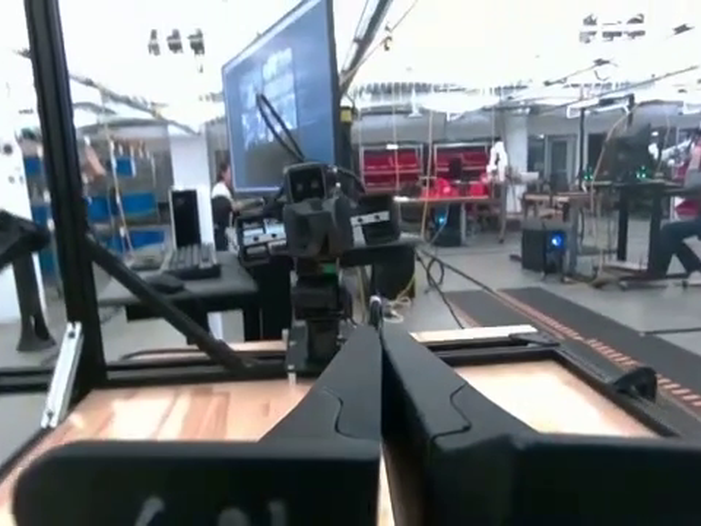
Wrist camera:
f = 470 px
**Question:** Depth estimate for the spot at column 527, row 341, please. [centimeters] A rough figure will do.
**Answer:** approximately 84cm

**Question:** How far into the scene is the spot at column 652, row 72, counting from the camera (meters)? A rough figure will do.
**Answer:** approximately 5.13m

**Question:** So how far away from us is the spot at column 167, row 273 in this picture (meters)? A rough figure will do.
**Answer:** approximately 1.18m

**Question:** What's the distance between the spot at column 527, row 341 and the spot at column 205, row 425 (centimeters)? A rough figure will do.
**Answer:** approximately 55cm

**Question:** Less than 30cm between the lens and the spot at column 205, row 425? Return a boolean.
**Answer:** false

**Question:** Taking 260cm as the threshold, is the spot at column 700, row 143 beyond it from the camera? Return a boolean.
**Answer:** true

